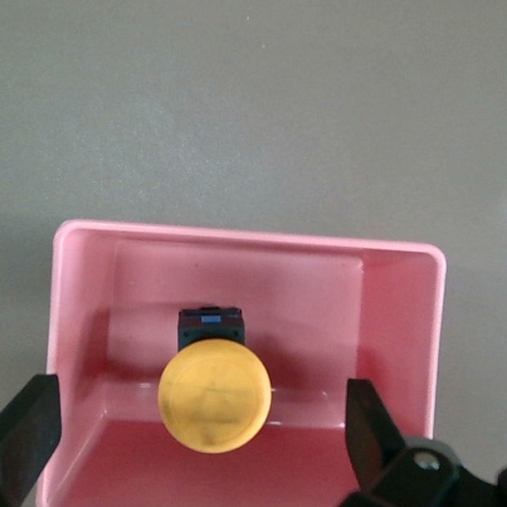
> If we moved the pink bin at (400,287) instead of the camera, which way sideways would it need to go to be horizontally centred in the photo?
Left
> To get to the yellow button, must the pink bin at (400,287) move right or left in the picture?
Left
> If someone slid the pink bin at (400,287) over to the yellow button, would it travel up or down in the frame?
Down
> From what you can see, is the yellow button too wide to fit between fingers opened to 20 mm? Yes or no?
Yes
